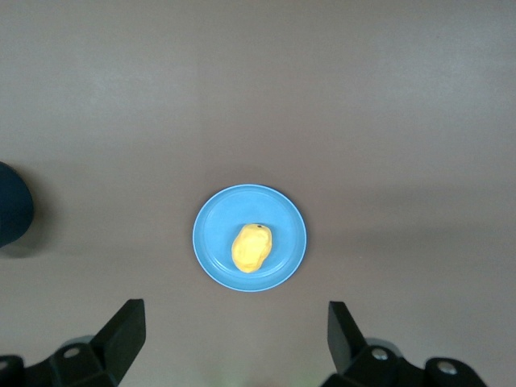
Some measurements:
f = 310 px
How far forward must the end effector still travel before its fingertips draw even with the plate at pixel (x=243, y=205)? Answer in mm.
386 mm
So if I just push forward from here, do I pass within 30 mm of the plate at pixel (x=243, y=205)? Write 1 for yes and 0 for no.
1
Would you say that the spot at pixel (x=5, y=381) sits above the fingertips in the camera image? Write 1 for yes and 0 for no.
0
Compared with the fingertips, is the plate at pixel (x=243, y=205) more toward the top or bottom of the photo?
top
